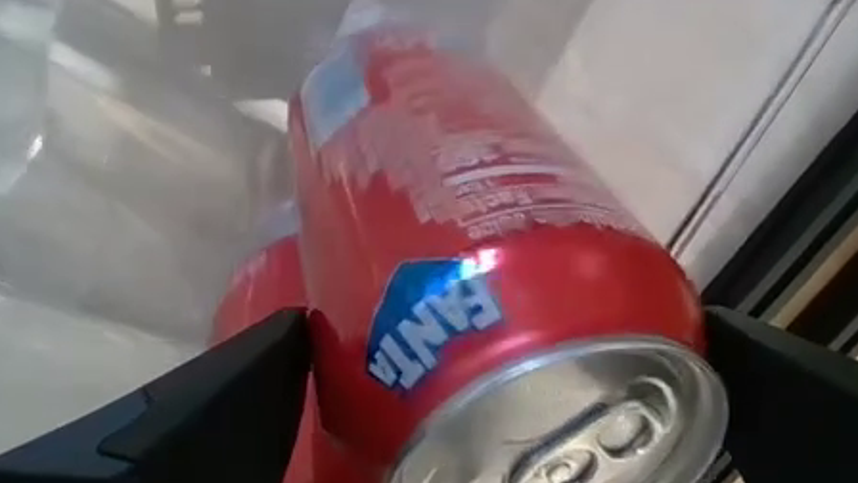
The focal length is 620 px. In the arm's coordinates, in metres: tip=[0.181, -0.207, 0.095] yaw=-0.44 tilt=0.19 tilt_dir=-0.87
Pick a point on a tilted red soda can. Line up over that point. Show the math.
Tilted red soda can: at (479, 267)
Going straight down, the gripper lands at: (512, 331)
Gap right in the image ≈ -0.010 m
Gap up in the image ≈ 0.023 m
Image right, in the arm's axes = (cos(yaw), sin(yaw)) = (cos(-0.44), sin(-0.44)) = (0.905, -0.426)
Image up, in the arm's axes = (-sin(yaw), cos(yaw)) = (0.426, 0.905)
Move = gap right * image right + gap up * image up = -0.010 * (0.905, -0.426) + 0.023 * (0.426, 0.905) = (0.001, 0.025) m
New position = tip + move = (0.181, -0.207) + (0.001, 0.025) = (0.182, -0.182) m
Length of the move = sqrt(0.001^2 + 0.025^2) = 0.025 m
Lined up before the move (within 0.02 m)? 0.025 >= 0.02, so no
